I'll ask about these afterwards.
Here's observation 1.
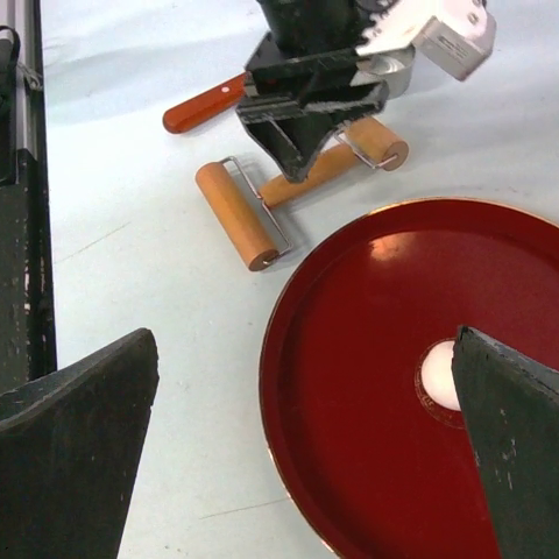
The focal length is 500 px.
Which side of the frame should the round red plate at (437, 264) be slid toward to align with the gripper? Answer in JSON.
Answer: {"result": "left"}
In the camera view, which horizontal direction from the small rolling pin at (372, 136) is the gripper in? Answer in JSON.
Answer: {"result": "left"}
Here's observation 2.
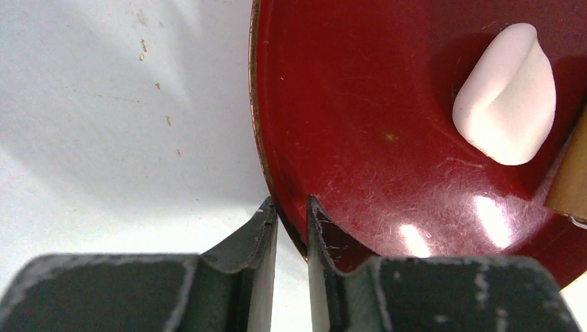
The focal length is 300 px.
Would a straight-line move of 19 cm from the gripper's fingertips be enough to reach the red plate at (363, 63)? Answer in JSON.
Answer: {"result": true}
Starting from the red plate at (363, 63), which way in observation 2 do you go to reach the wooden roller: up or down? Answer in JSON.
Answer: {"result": "down"}
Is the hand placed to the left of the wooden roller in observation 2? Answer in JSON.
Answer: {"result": true}
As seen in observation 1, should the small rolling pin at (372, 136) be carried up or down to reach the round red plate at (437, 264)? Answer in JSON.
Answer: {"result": "down"}
